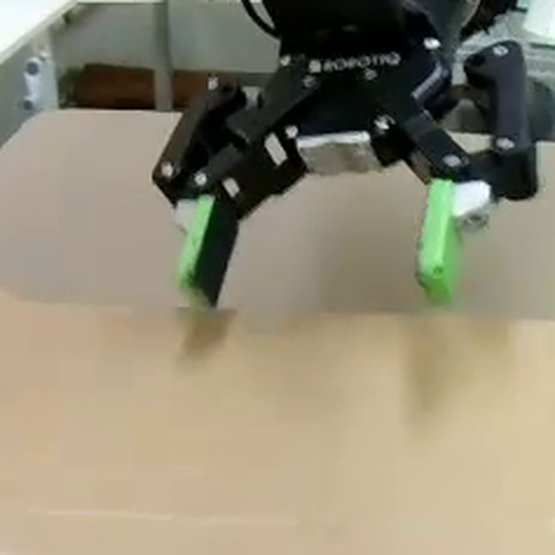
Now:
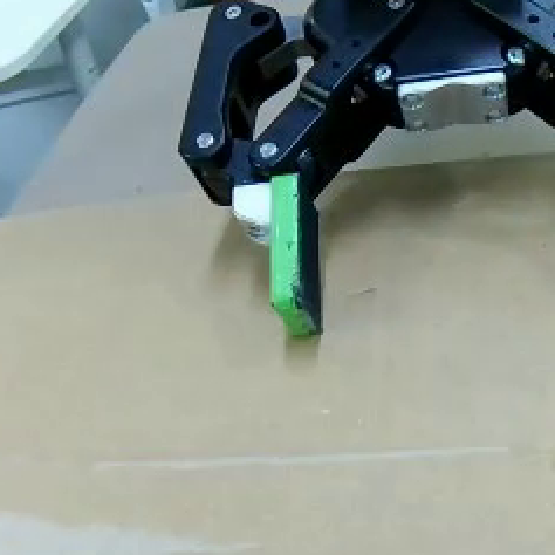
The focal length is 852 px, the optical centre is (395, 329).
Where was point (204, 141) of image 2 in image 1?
moved
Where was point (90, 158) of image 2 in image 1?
out of view
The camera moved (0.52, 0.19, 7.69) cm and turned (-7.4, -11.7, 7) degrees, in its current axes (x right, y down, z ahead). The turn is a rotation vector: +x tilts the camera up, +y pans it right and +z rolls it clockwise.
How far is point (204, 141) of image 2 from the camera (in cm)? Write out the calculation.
In image 1: it moved, so can't triangulate
Estimated depth ≈ 21.8 cm
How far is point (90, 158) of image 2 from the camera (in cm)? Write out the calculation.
In image 1: out of view, so can't triangulate
Estimated depth ≈ 52.7 cm
